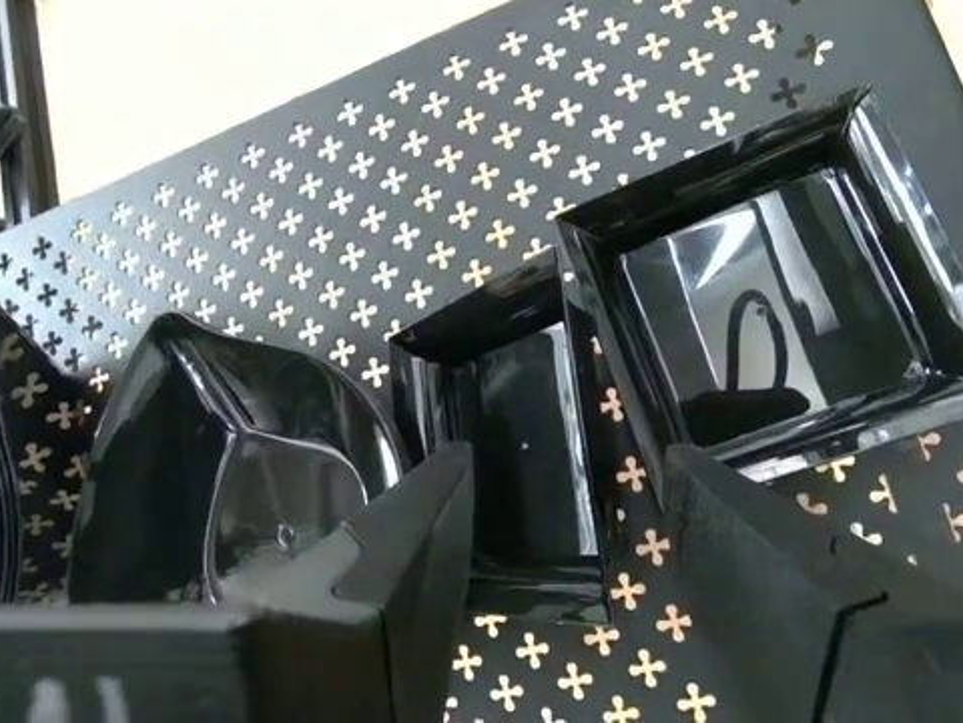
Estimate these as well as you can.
Input: I need the width of the glossy black mini plate at pixel (799, 338).
A) 3cm
B) 6cm
Output: B)
